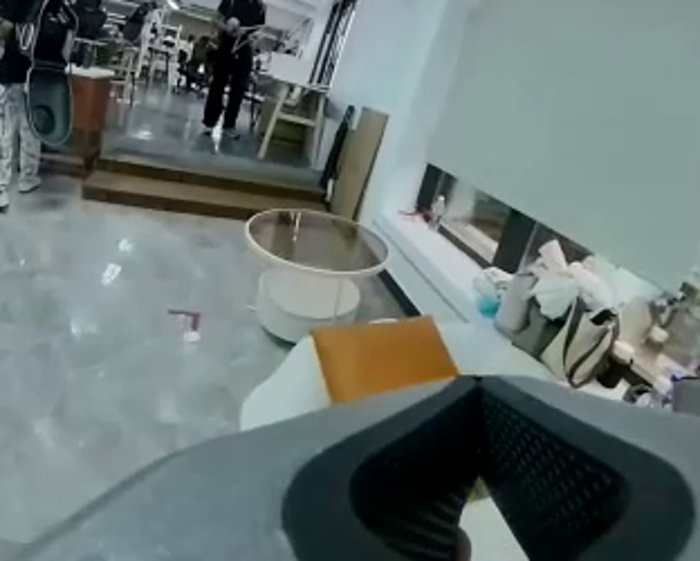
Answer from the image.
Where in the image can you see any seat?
(279,409)
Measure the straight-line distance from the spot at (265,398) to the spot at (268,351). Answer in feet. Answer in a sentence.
The distance of the spot at (265,398) from the spot at (268,351) is about 1.8 feet.
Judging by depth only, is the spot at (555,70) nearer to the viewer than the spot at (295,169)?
yep
